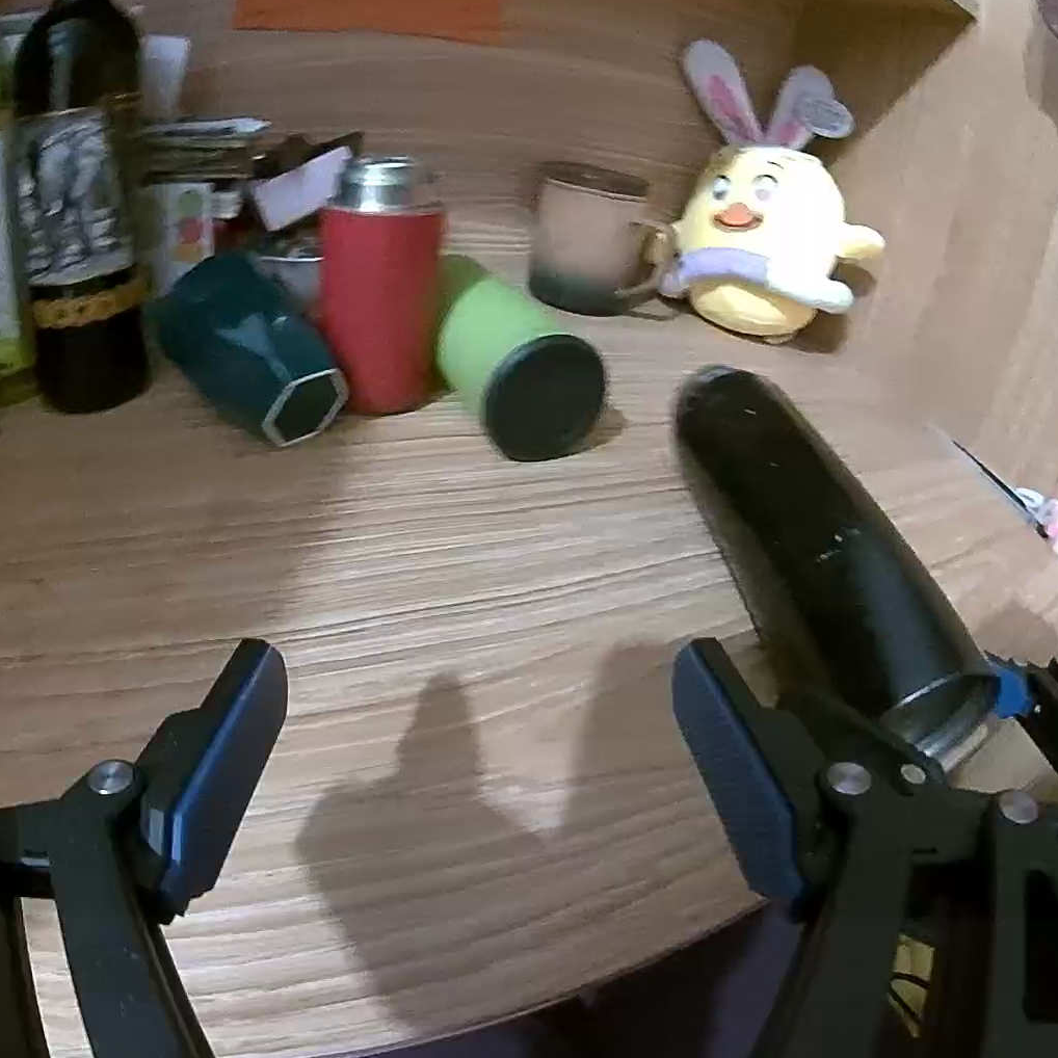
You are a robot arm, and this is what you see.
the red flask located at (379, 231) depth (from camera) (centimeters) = 27.0
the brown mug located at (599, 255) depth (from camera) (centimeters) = 46.8
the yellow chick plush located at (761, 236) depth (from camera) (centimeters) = 45.2
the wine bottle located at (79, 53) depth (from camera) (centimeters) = 20.0
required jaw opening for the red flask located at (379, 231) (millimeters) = 57
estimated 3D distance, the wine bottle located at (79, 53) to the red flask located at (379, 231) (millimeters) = 178
